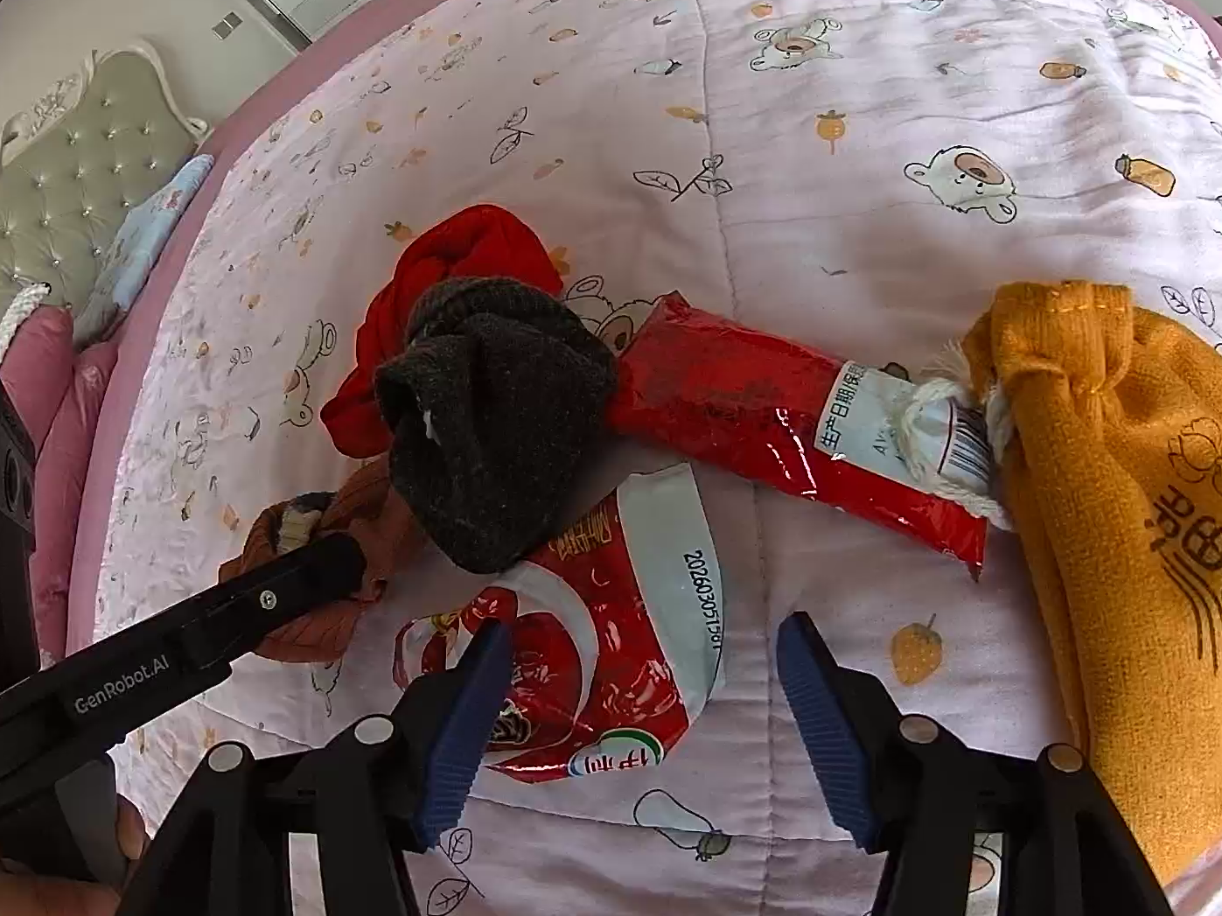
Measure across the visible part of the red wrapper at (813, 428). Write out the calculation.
True size ≈ 3.2 cm
Opposite edges: (788, 492), (840, 361)
Size in the image = √((840 - 788)² + (492 - 361)²) = 141 px
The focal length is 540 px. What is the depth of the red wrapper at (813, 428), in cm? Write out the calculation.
Distance from the camera = focal length · true size / size in the image = 540 · 3.2 / 141 = 12.3 cm
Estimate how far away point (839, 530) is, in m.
0.12
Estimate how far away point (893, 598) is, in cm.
11.2
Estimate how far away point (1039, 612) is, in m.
0.10
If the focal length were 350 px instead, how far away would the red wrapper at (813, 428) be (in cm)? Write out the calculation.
Distance from the camera = focal length · true size / size in the image = 350 · 3.2 / 141 = 7.9 cm
